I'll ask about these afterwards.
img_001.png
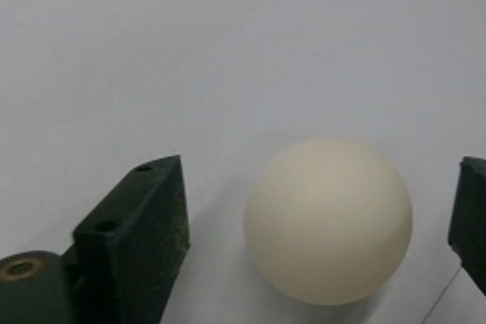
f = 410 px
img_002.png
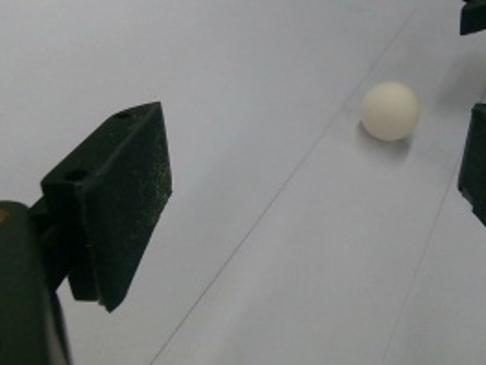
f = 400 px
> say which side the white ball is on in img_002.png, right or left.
right
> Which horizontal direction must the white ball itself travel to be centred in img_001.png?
left
